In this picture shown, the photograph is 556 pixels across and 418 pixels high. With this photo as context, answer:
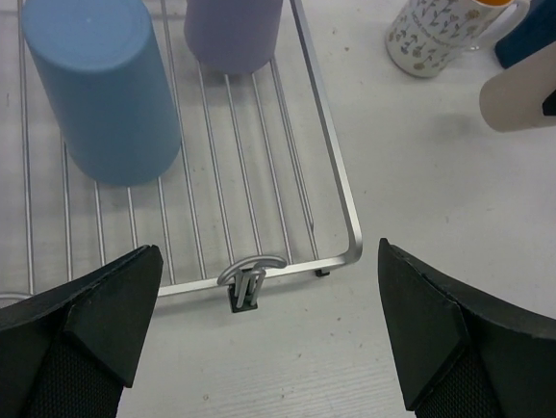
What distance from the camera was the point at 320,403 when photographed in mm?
326

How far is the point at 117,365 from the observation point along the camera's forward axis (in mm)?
115

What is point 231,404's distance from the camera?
0.310 m

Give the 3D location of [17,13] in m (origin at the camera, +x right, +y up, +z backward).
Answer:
(-0.252, 0.190, -0.365)

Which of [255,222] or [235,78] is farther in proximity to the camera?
[235,78]

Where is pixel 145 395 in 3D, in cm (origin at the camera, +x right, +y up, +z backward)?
(-10.5, -14.8, -29.8)

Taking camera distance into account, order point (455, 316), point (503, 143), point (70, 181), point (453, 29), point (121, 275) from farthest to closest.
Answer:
point (503, 143)
point (453, 29)
point (70, 181)
point (121, 275)
point (455, 316)

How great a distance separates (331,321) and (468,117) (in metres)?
0.312

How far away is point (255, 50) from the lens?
0.323 metres

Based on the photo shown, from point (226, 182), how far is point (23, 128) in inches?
7.24

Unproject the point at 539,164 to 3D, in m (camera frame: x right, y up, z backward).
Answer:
(0.334, 0.057, -0.467)

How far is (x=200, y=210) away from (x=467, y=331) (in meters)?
0.296

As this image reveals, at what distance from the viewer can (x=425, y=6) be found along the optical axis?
15.11 inches

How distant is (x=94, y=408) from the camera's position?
0.334 ft

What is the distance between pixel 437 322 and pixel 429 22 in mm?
394

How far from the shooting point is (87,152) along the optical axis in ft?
0.819

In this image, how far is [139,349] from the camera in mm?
131

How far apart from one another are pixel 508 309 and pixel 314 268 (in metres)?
0.207

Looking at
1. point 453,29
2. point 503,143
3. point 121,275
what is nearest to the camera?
point 121,275

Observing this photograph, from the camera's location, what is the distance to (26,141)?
33.1 cm

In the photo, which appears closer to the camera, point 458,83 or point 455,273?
point 455,273

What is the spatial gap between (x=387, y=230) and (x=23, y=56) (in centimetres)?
39.1

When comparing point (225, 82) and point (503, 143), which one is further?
point (503, 143)
